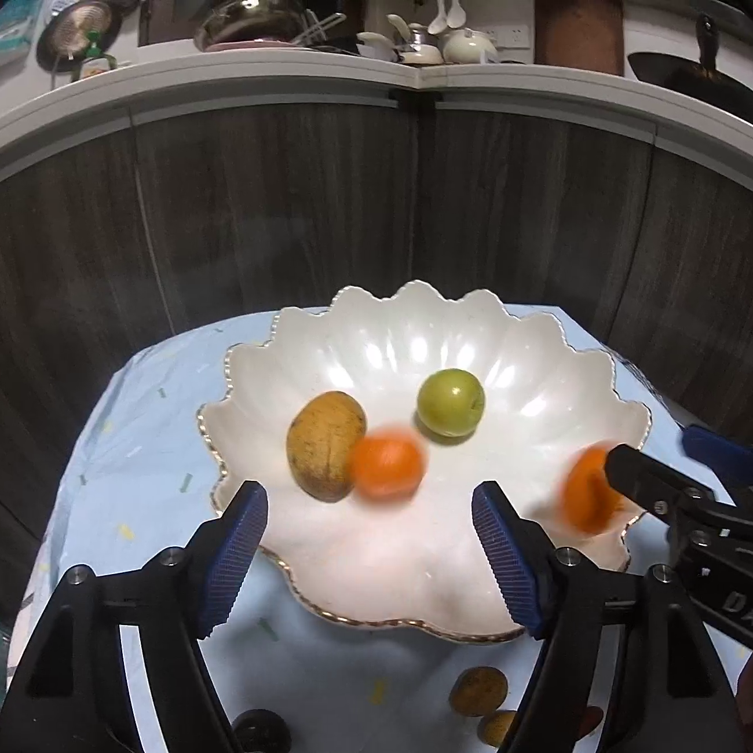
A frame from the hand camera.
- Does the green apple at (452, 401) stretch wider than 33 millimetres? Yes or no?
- yes
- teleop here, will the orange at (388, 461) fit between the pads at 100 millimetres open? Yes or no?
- yes
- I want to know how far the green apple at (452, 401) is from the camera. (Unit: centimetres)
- 22.9 centimetres
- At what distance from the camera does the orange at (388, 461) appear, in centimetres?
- 19.0 centimetres
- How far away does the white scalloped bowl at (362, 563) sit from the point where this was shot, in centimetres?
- 18.0 centimetres
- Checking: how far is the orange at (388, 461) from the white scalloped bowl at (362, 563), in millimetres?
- 59 millimetres
